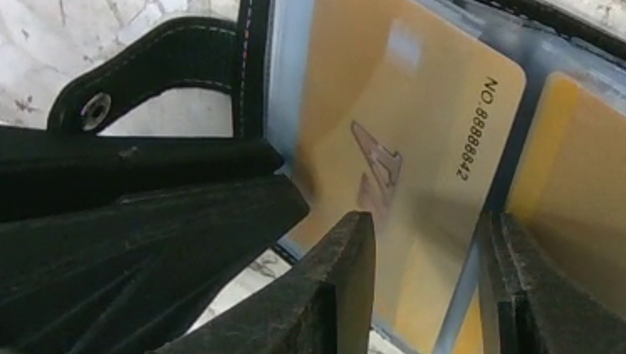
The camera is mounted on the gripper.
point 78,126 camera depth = 17.4cm
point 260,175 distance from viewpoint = 18.7cm
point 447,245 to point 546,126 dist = 4.1cm
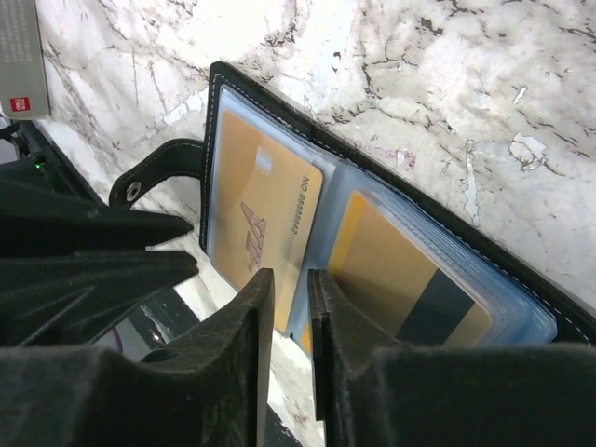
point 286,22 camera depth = 13.1cm
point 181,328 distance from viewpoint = 31.6cm
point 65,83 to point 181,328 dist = 19.9cm
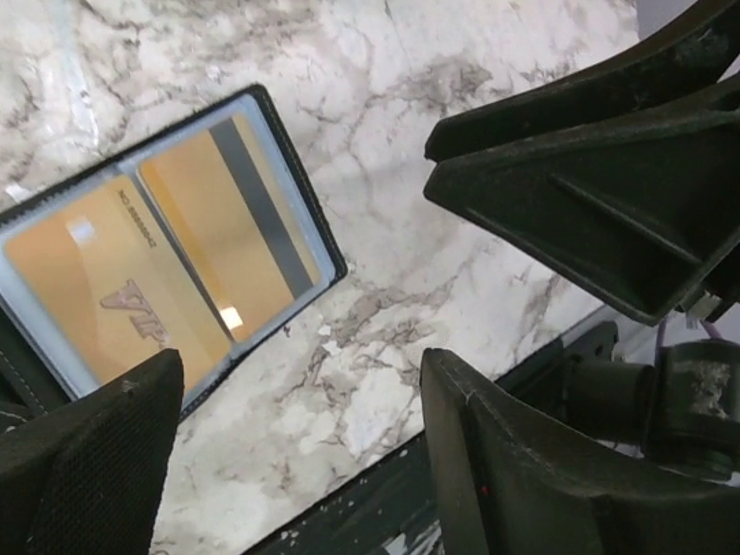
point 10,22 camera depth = 20.0cm
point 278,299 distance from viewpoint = 27.0cm
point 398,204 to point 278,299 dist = 11.1cm
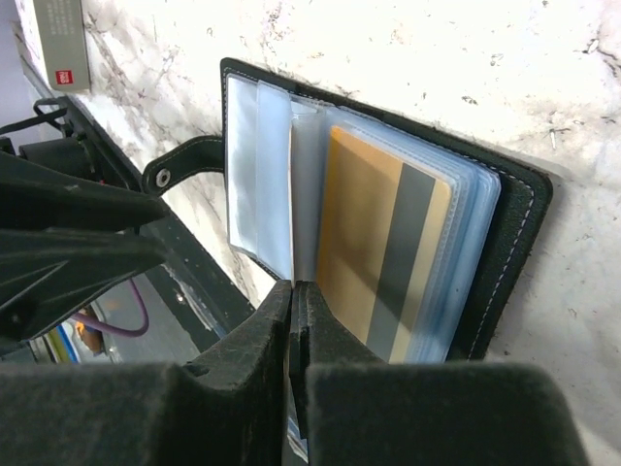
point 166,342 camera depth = 46.9cm
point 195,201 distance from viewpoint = 28.8cm
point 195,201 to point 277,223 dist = 11.4cm
